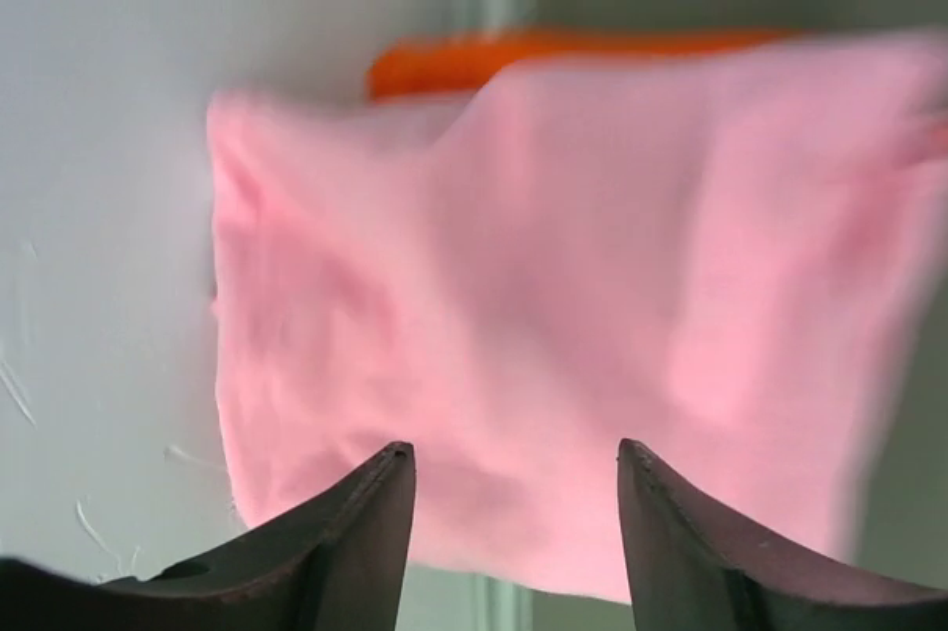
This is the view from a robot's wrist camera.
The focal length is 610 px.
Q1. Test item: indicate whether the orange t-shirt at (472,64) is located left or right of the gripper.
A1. Pretty sure it's left.

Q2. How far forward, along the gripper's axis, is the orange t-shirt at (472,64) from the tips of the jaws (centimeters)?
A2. 15.4 centimeters.

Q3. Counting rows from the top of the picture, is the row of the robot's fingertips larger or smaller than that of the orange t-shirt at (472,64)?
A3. The row number is larger for the robot's fingertips.

